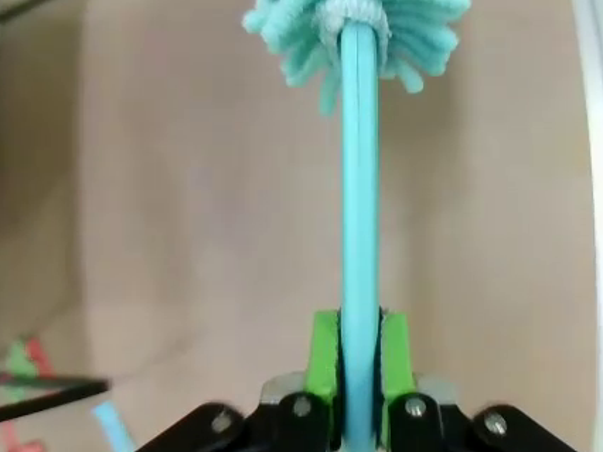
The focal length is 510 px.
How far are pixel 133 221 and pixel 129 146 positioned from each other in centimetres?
6.6

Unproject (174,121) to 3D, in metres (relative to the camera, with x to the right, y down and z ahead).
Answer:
(-0.109, -0.088, 0.425)

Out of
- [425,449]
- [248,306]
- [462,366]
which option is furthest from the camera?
[248,306]

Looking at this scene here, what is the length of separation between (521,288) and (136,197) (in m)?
0.319

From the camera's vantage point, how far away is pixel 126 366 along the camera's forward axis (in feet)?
1.361

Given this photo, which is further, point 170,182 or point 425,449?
point 170,182

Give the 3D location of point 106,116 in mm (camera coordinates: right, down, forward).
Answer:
(-180, -97, 443)

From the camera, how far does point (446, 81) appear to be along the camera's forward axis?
37.8 centimetres

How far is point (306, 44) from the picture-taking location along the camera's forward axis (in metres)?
0.144

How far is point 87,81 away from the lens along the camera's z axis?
0.453m

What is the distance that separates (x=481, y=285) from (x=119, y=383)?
1.016 feet

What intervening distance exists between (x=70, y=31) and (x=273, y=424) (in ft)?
1.611

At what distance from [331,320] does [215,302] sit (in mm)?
277

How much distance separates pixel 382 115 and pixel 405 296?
14.2 centimetres

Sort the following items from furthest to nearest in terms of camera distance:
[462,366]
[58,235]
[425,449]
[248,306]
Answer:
[58,235] → [248,306] → [462,366] → [425,449]

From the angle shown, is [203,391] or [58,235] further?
[58,235]

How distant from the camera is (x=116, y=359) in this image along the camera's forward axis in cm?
41.8

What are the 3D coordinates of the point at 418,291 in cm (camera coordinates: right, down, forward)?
(8.5, 4.8, 36.8)

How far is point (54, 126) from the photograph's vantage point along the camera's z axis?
45.7 centimetres

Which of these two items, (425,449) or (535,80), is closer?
(425,449)

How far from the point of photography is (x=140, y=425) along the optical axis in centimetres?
40.7

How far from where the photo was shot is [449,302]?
362 mm

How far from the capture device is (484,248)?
360mm
